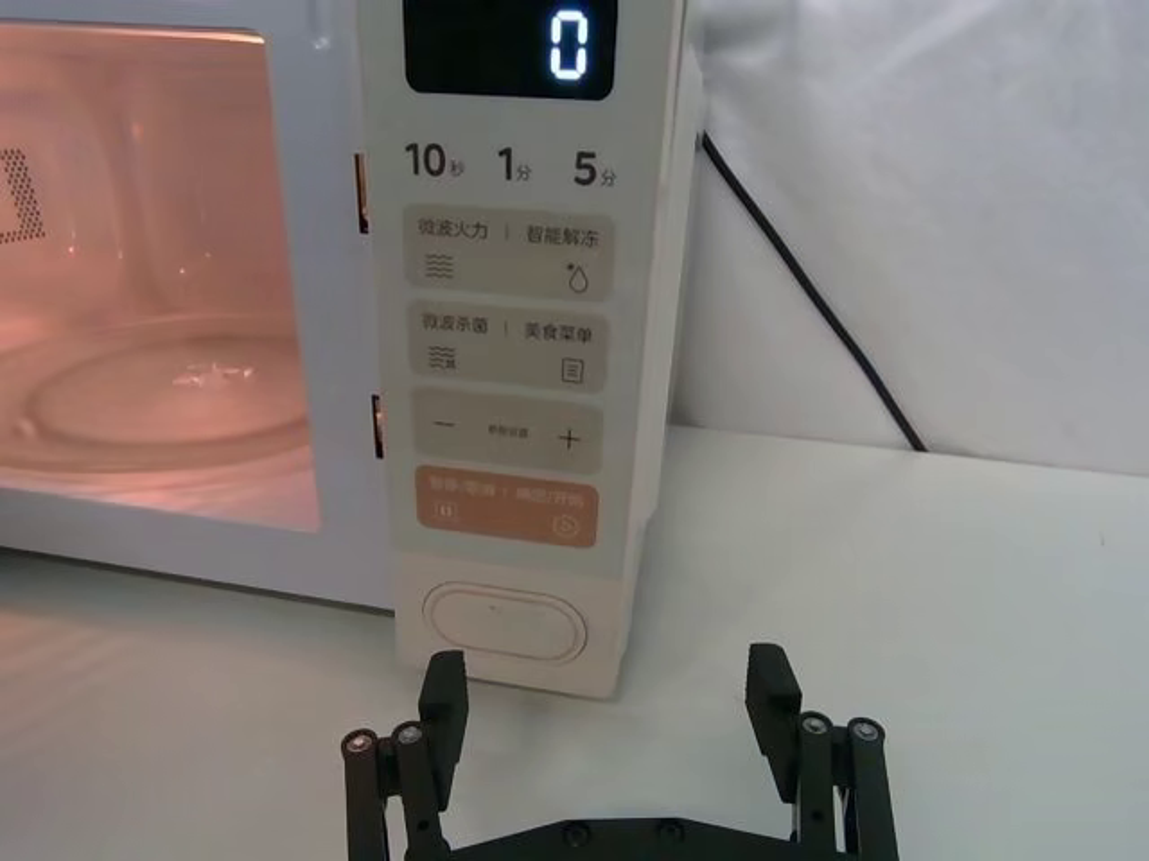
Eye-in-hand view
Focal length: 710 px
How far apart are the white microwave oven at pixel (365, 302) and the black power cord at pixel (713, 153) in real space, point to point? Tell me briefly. Somewhere around 30.1 centimeters.
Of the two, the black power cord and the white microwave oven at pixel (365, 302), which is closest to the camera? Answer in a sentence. The white microwave oven is in front.
